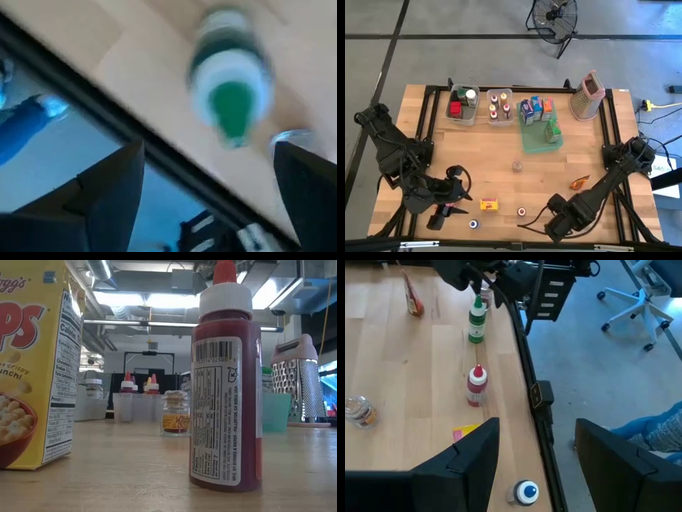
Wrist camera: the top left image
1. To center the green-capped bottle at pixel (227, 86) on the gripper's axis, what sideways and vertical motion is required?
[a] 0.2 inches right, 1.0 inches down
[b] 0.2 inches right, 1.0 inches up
[b] 0.2 inches right, 1.0 inches up
